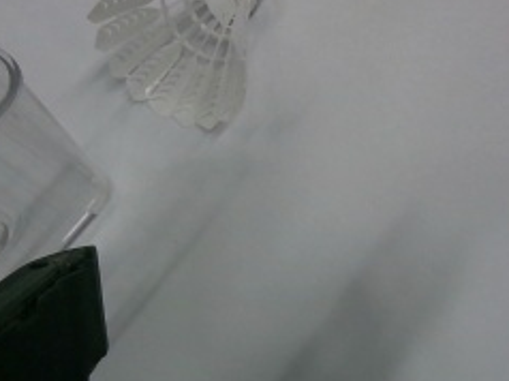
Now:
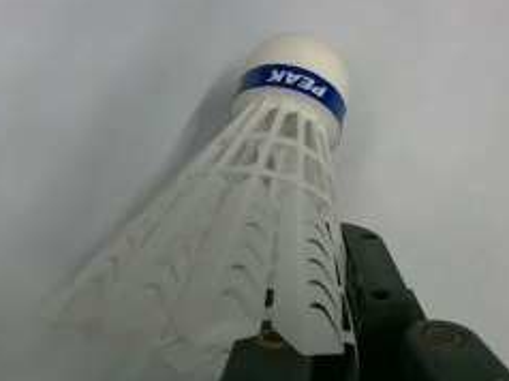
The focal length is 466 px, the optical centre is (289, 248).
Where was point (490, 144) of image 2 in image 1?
[369, 13]
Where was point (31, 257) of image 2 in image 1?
[76, 52]
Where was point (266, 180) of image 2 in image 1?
out of view
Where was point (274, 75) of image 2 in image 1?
out of view
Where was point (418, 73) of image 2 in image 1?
out of view
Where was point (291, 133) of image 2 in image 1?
out of view
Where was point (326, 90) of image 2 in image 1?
out of view
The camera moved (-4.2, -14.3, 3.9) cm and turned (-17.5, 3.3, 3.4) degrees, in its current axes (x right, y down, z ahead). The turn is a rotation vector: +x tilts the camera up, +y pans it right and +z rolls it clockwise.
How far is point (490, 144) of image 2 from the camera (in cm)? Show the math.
In image 1: (369, 13)
Lens distortion: small
Without the rotation = (369, 13) rotated by (17.5, -3.3, -3.4) degrees = (335, -208)
Parallax in y = -208 − 144 = -352 px
Pixels from centre = -208 − 248 = -456 px
Depth = (focal length × move down − pixels from centre × move ahead) ÷ parallax = (466 × (-14.3) − (-456) × 3.9) ÷ (-352) = (-6663.8 − (-1778.4)) ÷ (-352) = -4885.4 ÷ (-352) = 13.9 cm
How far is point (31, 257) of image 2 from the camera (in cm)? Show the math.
In image 1: (76, 52)
Lens distortion: small
Without the rotation = (76, 52) rotated by (17.5, -3.3, -3.4) degrees = (-25, -140)
Parallax in y = -140 − 257 = -397 px
Pixels from centre = -140 − 248 = -388 px
Depth = (focal length × move down − pixels from centre × move ahead) ÷ parallax = (466 × (-14.3) − (-388) × 3.9) ÷ (-397) = (-6663.8 − (-1513.2)) ÷ (-397) = -5150.6 ÷ (-397) = 13.0 cm
